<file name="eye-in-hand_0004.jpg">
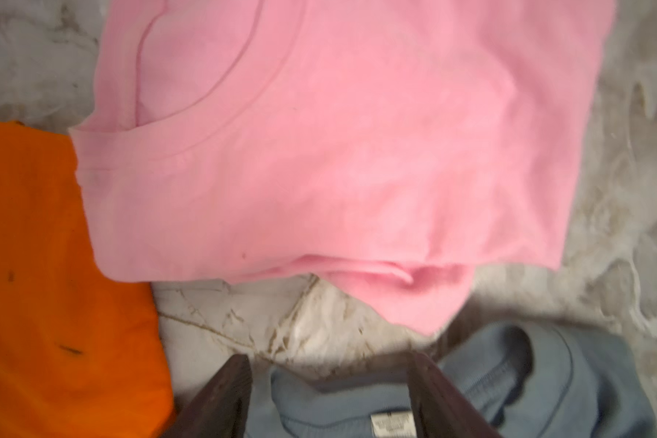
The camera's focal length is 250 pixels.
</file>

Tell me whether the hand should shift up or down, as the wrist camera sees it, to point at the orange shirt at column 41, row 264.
Up.
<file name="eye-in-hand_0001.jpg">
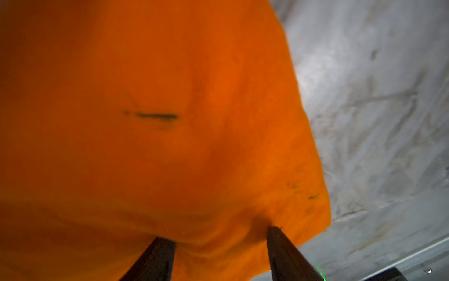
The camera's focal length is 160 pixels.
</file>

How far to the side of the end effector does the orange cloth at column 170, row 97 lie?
19mm to the left.
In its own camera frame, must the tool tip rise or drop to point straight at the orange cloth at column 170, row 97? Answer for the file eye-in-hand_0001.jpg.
Up.
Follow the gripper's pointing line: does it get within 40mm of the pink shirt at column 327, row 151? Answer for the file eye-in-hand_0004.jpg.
No.
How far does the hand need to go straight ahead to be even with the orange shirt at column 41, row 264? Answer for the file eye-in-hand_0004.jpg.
47mm.
